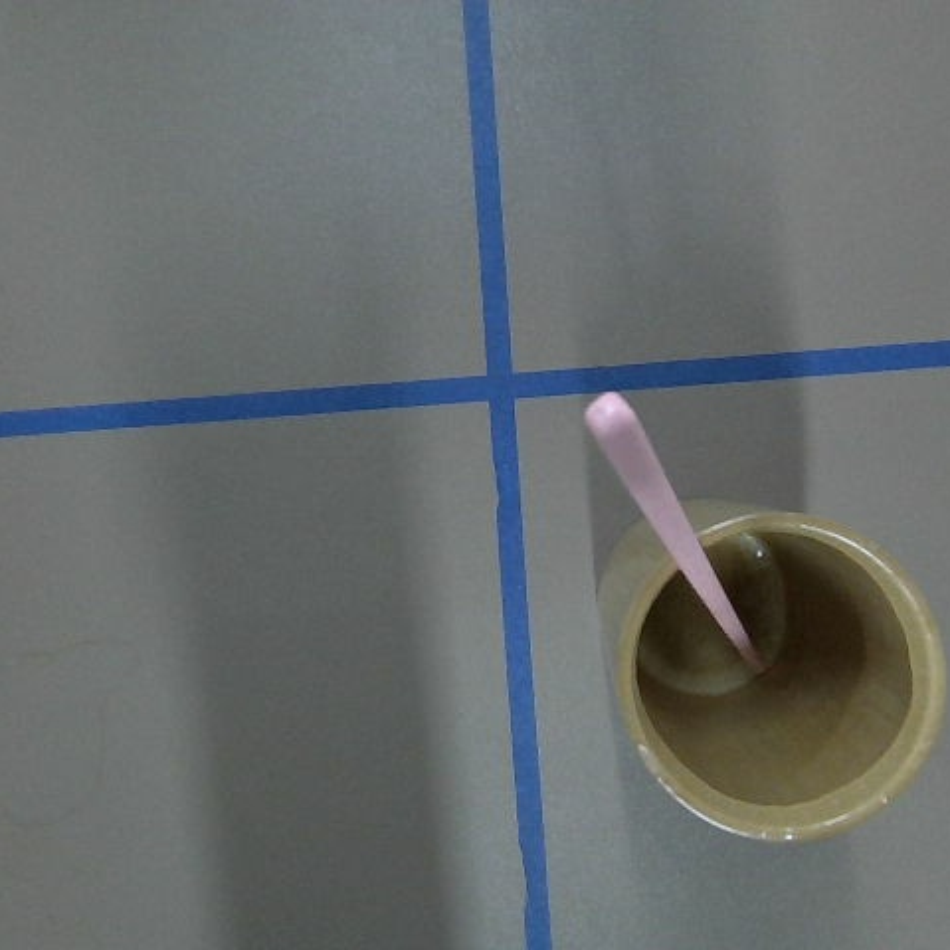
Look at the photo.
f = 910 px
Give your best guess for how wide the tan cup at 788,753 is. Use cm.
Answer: The width of the tan cup at 788,753 is 7.9 centimetres.
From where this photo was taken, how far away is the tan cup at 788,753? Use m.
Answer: The range from the camera to the tan cup at 788,753 is 0.269 metres.
